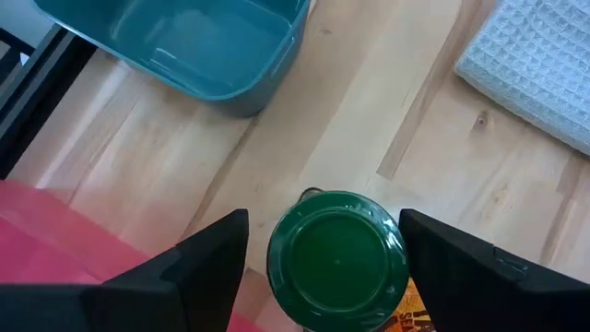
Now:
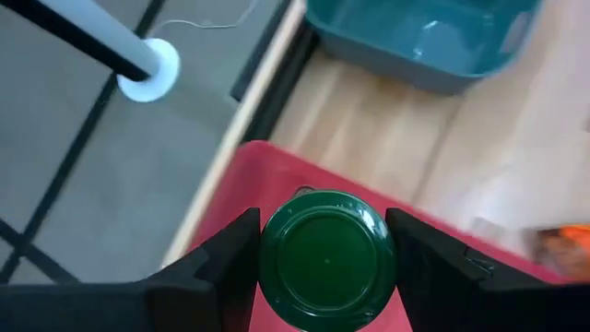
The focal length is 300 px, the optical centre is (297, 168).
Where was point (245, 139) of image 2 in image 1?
out of view
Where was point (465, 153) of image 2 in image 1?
[249, 188]
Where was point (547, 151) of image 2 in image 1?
hidden
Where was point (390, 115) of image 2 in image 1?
[172, 133]
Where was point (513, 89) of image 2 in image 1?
[313, 116]
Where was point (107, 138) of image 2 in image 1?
out of view
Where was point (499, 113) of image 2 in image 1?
[293, 143]
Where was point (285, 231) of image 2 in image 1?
moved
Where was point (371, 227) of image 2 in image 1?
moved
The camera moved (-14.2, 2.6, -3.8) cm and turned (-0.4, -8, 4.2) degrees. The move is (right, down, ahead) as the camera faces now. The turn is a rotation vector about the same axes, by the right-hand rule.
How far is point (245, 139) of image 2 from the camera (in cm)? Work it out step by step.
Match in image 1: out of view, so can't triangulate
Depth by eye ≈ 27.5 cm
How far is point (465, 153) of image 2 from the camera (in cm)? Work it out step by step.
Match in image 1: (249, 188)
Lens distortion: small
With the camera's turn undone = (249, 188) rotated by (0.4, 8, -4.2) degrees = (293, 188)
Shift in x = 293 - 465 = -172 px
Pixels from centre = 293 - 297 = -4 px
Depth = (focal length × move right - pixels from centre × move ahead) / shift = (300 × (-14.2) - (-4) × (-3.8)) / (-172) = (-4260 - 15.2) / (-172) = -4275.2 / (-172) = 24.9 cm
